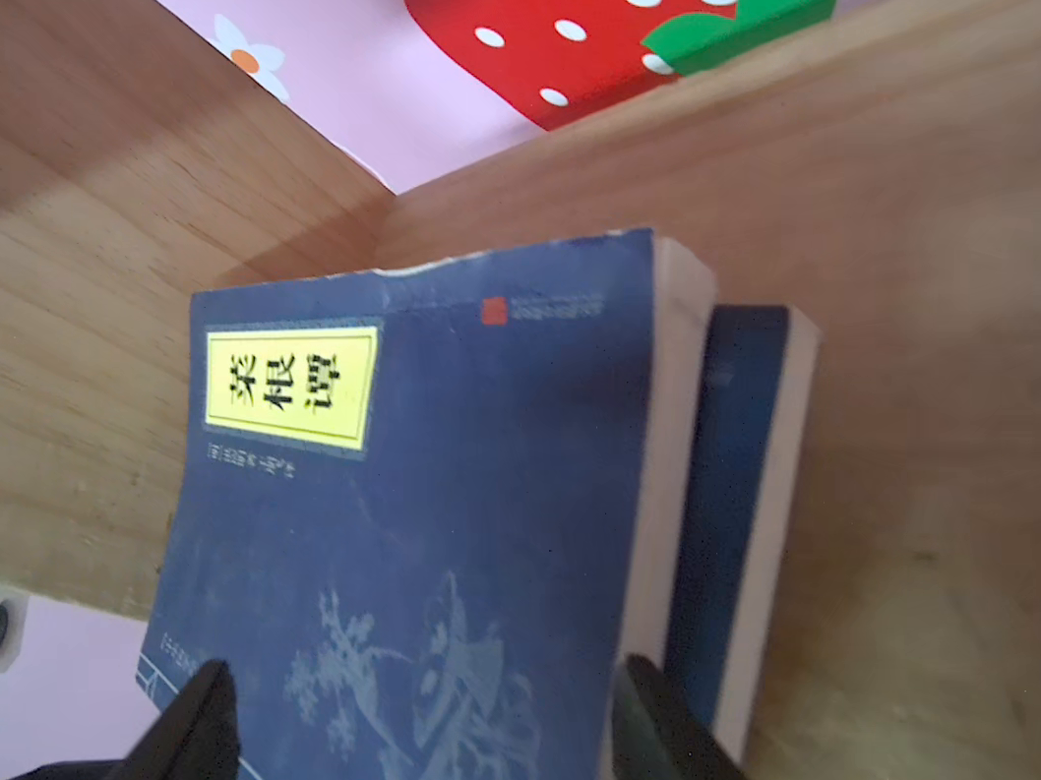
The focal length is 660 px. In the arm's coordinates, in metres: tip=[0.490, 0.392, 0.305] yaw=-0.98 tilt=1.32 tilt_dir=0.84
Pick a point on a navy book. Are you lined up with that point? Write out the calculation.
Navy book: pixel (418, 568)
Spot straight below the gripper: (545, 743)
Error right in the picture: about -0.024 m
Error up in the picture: about 0.033 m
Picture right, in the arm's axes = (cos(yaw), sin(yaw)) = (cos(-0.98), sin(-0.98)) = (0.557, -0.830)
Picture up, in the arm's axes = (-sin(yaw), cos(yaw)) = (0.830, 0.557)
Move = error right * picture right + error up * picture up = -0.024 * (0.557, -0.830) + 0.033 * (0.830, 0.557) = (0.014, 0.038) m
New position = tip + move = (0.490, 0.392) + (0.014, 0.038) = (0.504, 0.430) m
Length of the move = sqrt(0.014^2 + 0.038^2) = 0.040 m
Lined up (within 0.02 m)? 0.040 >= 0.02, so no
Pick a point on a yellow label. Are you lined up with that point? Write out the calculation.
Yellow label: pixel (287, 379)
Spot straight below the gripper: (545, 743)
Error right in the picture: about -0.063 m
Error up in the picture: about 0.094 m
Picture right, in the arm's axes = (cos(yaw), sin(yaw)) = (cos(-0.98), sin(-0.98)) = (0.557, -0.830)
Picture up, in the arm's axes = (-sin(yaw), cos(yaw)) = (0.830, 0.557)
Move = error right * picture right + error up * picture up = -0.063 * (0.557, -0.830) + 0.094 * (0.830, 0.557) = (0.043, 0.105) m
New position = tip + move = (0.490, 0.392) + (0.043, 0.105) = (0.533, 0.497) m
Length of the move = sqrt(0.043^2 + 0.105^2) = 0.113 m
Lined up (within 0.02 m)? 0.113 >= 0.02, so no
